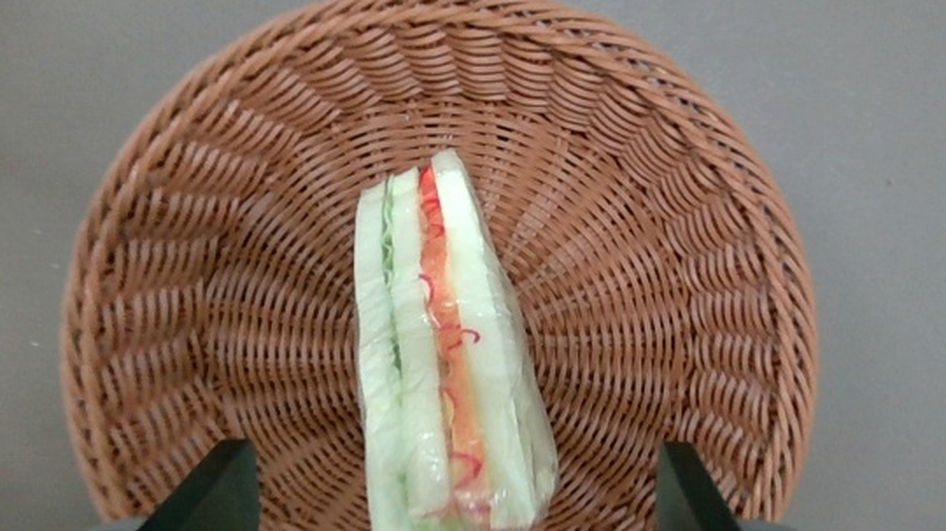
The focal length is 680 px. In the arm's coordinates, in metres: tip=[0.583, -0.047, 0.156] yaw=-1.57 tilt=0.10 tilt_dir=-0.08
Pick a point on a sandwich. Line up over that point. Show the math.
Sandwich: at (447, 349)
Spot straight below the gripper: (470, 400)
Error right in the image ≈ -0.008 m
Error up in the image ≈ 0.014 m
Image right, in the arm's axes = (cos(yaw), sin(yaw)) = (cos(-1.57), sin(-1.57)) = (0.001, -1.000)
Image up, in the arm's axes = (-sin(yaw), cos(yaw)) = (1.000, 0.001)
Move = error right × image right + error up × image up = -0.008 × (0.001, -1.000) + 0.014 × (1.000, 0.001) = (0.014, 0.008) m
New position = tip + move = (0.583, -0.047) + (0.014, 0.008) = (0.597, -0.039) m
Length of the move = √(0.014² + 0.008²) = 0.016 m
Lined up already (within 0.02 m)? 0.016 < 0.02, so yes
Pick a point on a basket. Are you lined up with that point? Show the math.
Basket: at (211, 244)
Spot straight below the gripper: (470, 400)
Error right in the image ≈ -0.118 m
Error up in the image ≈ 0.041 m
Image right, in the arm's axes = (cos(yaw), sin(yaw)) = (cos(-1.57), sin(-1.57)) = (0.001, -1.000)
Image up, in the arm's axes = (-sin(yaw), cos(yaw)) = (1.000, 0.001)
Move = error right × image right + error up × image up = -0.118 × (0.001, -1.000) + 0.041 × (1.000, 0.001) = (0.041, 0.118) m
New position = tip + move = (0.583, -0.047) + (0.041, 0.118) = (0.624, 0.071) m
Length of the move = √(0.041² + 0.118²) = 0.125 m
Lined up (within 0.02 m)? 0.125 ≥ 0.02, so no
